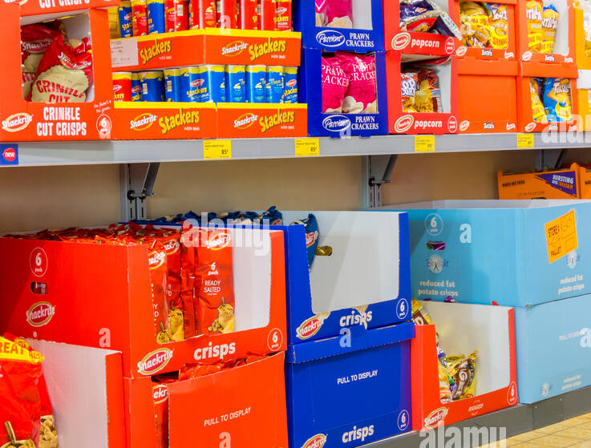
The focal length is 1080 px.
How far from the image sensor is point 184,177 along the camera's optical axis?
143 inches

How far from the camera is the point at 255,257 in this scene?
9.76 ft

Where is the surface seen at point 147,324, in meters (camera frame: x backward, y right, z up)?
(-2.65, -0.37, -0.25)

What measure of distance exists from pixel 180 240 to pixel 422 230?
135 cm

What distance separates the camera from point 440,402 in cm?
355

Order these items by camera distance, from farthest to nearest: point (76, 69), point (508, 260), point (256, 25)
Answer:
point (508, 260)
point (256, 25)
point (76, 69)

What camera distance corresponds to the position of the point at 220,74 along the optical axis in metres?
3.02

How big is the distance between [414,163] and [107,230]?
6.42 feet

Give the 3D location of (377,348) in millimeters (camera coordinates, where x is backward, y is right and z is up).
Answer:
(-3355, 253, -385)

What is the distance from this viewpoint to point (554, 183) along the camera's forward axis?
4.87 m

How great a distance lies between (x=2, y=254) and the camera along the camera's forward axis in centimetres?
289

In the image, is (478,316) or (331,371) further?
(478,316)

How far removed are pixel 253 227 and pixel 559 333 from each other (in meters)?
1.39

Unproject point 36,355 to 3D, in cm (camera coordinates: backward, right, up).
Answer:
(-256, -62, -32)

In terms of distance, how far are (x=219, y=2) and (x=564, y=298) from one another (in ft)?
5.81

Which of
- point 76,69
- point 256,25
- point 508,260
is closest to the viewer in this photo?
point 76,69

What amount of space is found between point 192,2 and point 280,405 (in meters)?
1.14

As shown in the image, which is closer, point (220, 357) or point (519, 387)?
point (220, 357)

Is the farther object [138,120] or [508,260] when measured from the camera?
[508,260]

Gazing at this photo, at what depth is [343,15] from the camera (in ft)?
11.6

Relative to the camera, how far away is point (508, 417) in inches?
150

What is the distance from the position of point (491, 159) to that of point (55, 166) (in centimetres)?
251

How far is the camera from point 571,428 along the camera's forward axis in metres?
3.97
